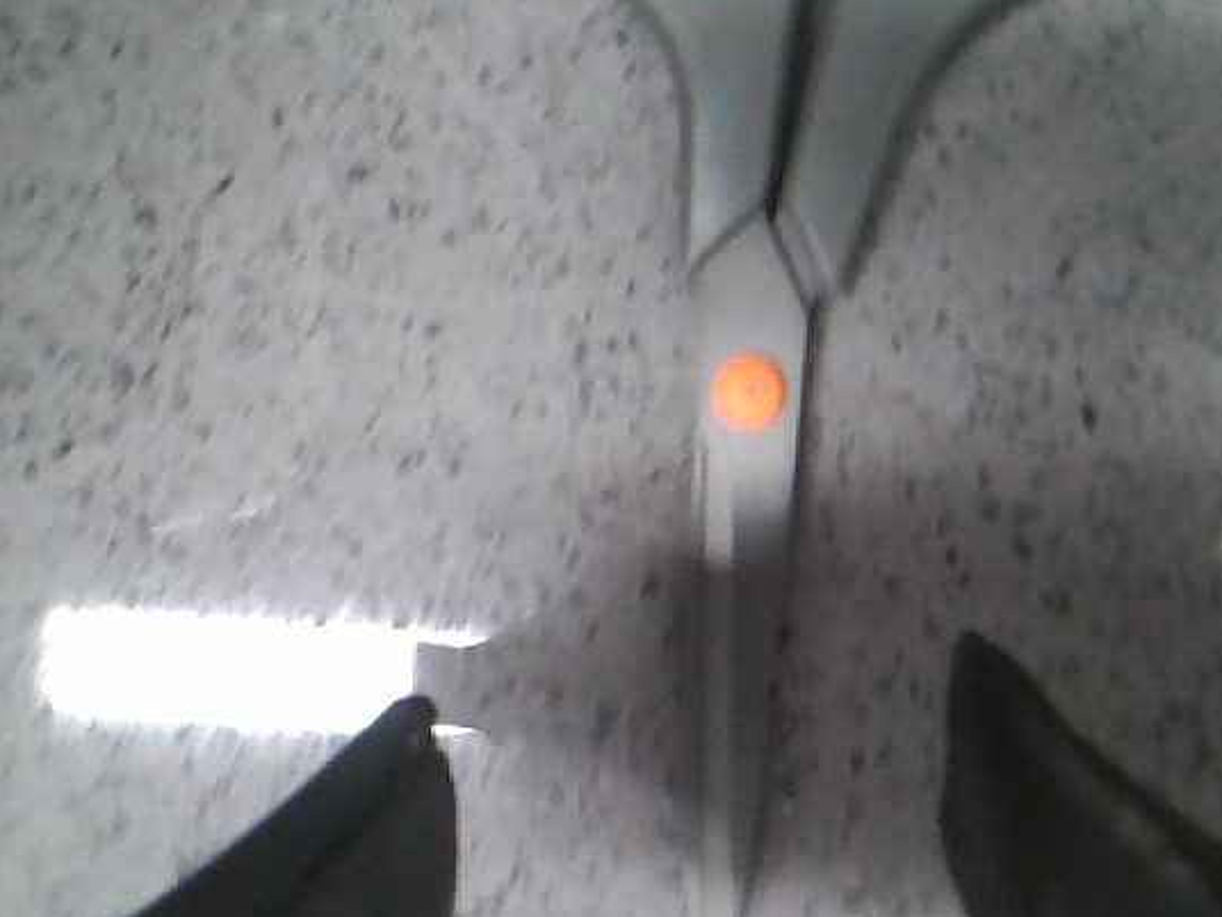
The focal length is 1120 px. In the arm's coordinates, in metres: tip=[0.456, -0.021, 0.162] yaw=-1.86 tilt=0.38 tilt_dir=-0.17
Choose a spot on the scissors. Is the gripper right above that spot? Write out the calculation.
Scissors: at (805, 46)
Where the gripper would land: (725, 693)
Offset right in the image ≈ 0.014 m
Offset up in the image ≈ 0.091 m
Image right, in the arm's axes = (cos(yaw), sin(yaw)) = (cos(-1.86), sin(-1.86)) = (-0.285, -0.958)
Image up, in the arm's axes = (-sin(yaw), cos(yaw)) = (0.958, -0.285)
Move = offset right × image right + offset up × image up = 0.014 × (-0.285, -0.958) + 0.091 × (0.958, -0.285) = (0.083, -0.039) m
New position = tip + move = (0.456, -0.021) + (0.083, -0.039) = (0.539, -0.060) m
Distance to move = √(0.083² + (-0.039)²) = 0.092 m
Lined up (within 0.02 m)? 0.092 ≥ 0.02, so no
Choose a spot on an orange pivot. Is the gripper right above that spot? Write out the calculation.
Orange pivot: at (748, 388)
Where the gripper would land: (725, 693)
Offset right in the image ≈ 0.004 m
Offset up in the image ≈ 0.043 m
Image right, in the arm's axes = (cos(yaw), sin(yaw)) = (cos(-1.86), sin(-1.86)) = (-0.285, -0.958)
Image up, in the arm's axes = (-sin(yaw), cos(yaw)) = (0.958, -0.285)
Move = offset right × image right + offset up × image up = 0.004 × (-0.285, -0.958) + 0.043 × (0.958, -0.285) = (0.040, -0.016) m
New position = tip + move = (0.456, -0.021) + (0.040, -0.016) = (0.496, -0.037) m
Distance to move = √(0.040² + (-0.016)²) = 0.043 m
Lined up (within 0.02 m)? 0.043 ≥ 0.02, so no
